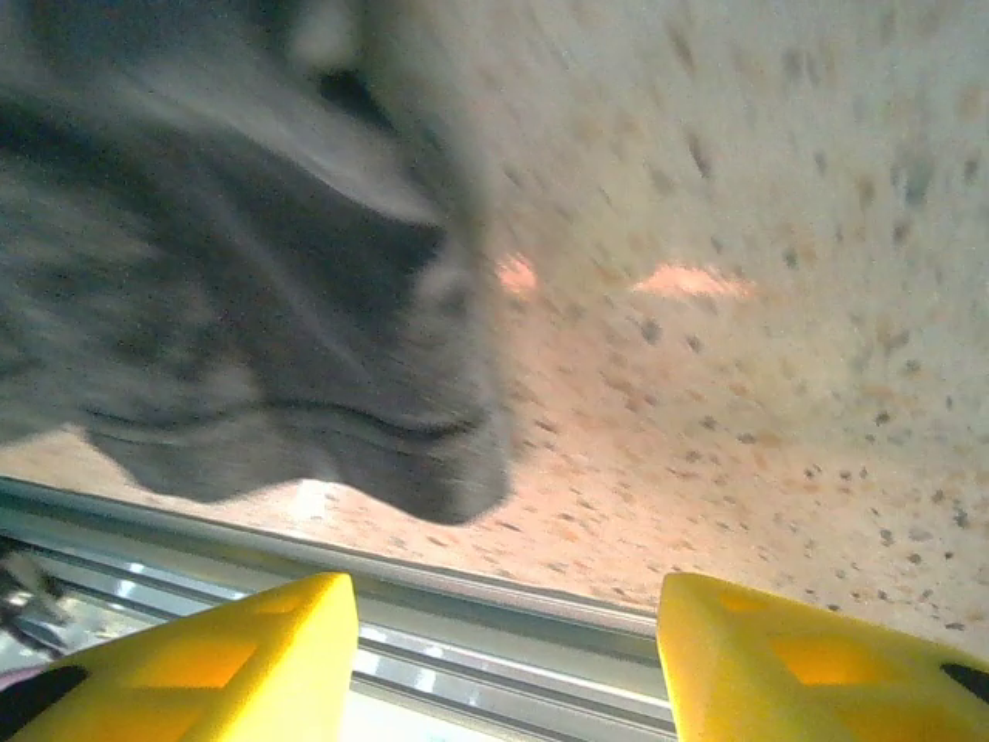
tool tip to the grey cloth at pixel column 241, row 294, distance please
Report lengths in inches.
approximately 3.1 inches
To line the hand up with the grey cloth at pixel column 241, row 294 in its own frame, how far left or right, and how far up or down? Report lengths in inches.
left: 2.1 inches and up: 1.3 inches
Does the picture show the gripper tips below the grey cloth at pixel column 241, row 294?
yes
